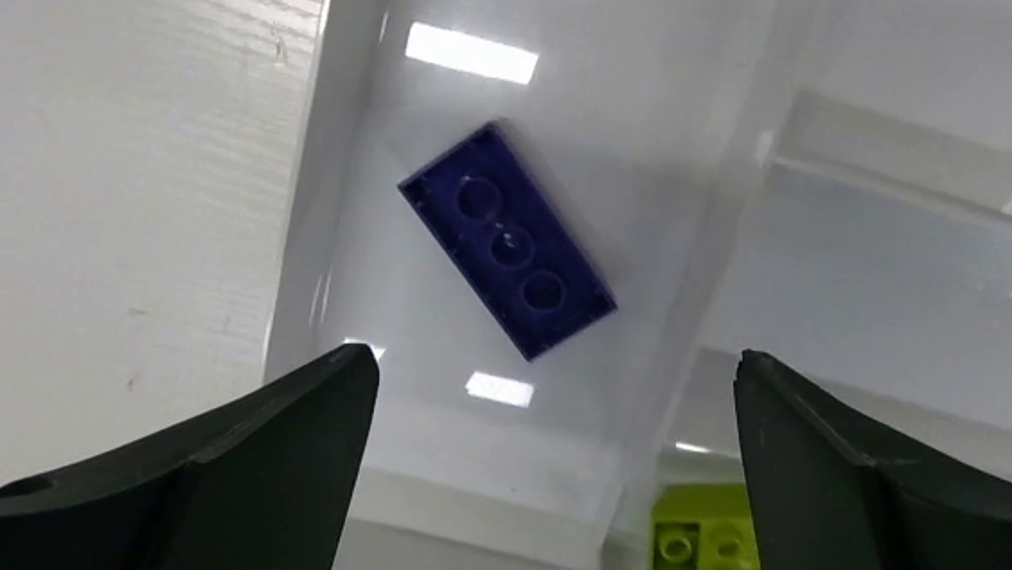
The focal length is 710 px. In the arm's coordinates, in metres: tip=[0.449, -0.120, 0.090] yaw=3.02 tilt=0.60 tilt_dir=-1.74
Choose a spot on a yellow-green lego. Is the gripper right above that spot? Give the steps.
Yellow-green lego: at (705, 556)
Going straight down, the gripper lands at: (548, 288)
Offset right in the image ≈ 0.049 m
Offset up in the image ≈ -0.085 m
Image right, in the arm's axes = (cos(yaw), sin(yaw)) = (cos(3.02), sin(3.02)) = (-0.993, 0.121)
Image up, in the arm's axes = (-sin(yaw), cos(yaw)) = (-0.121, -0.993)
Move = offset right * image right + offset up * image up = 0.049 * (-0.993, 0.121) + (-0.085) * (-0.121, -0.993) = (-0.038, 0.090) m
New position = tip + move = (0.449, -0.120) + (-0.038, 0.090) = (0.411, -0.030) m
Distance to move = sqrt((-0.038)^2 + 0.090^2) = 0.098 m
Lined up (within 0.02 m)? 0.098 >= 0.02, so no
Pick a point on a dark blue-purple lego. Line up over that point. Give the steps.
Dark blue-purple lego: at (477, 198)
Going straight down, the gripper lands at: (548, 288)
Offset right in the image ≈ -0.019 m
Offset up in the image ≈ 0.027 m
Image right, in the arm's axes = (cos(yaw), sin(yaw)) = (cos(3.02), sin(3.02)) = (-0.993, 0.121)
Image up, in the arm's axes = (-sin(yaw), cos(yaw)) = (-0.121, -0.993)
Move = offset right * image right + offset up * image up = -0.019 * (-0.993, 0.121) + 0.027 * (-0.121, -0.993) = (0.016, -0.029) m
New position = tip + move = (0.449, -0.120) + (0.016, -0.029) = (0.465, -0.149) m
Distance to move = sqrt(0.016^2 + (-0.029)^2) = 0.033 m
Already lined up (within 0.02 m)? 0.033 >= 0.02, so no
